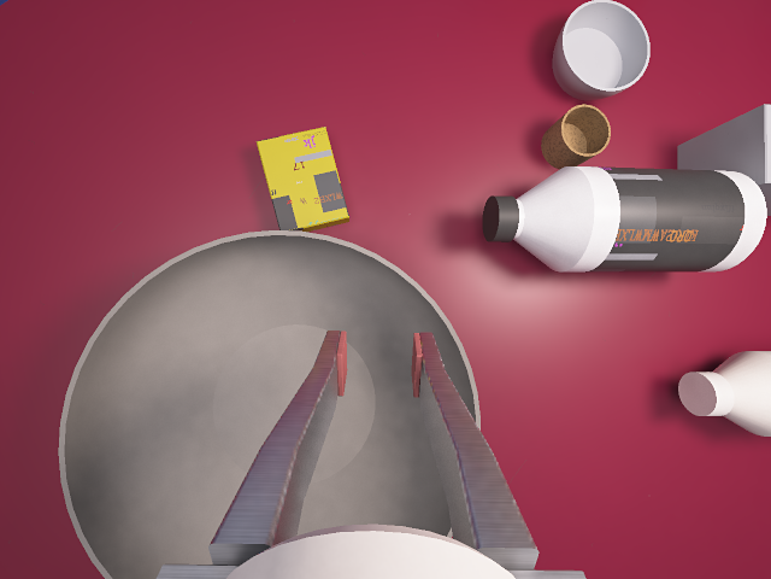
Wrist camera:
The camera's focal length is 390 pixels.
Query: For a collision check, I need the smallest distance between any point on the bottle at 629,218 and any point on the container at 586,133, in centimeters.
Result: 1.2
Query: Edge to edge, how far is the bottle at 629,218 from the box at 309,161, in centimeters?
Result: 9.2
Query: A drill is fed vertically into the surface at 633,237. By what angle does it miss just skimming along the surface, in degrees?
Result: 62
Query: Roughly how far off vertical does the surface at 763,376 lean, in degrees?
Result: 42
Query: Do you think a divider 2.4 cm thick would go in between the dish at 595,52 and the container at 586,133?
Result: no
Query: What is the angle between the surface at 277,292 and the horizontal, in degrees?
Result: 35
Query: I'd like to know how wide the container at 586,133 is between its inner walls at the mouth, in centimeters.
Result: 3.4
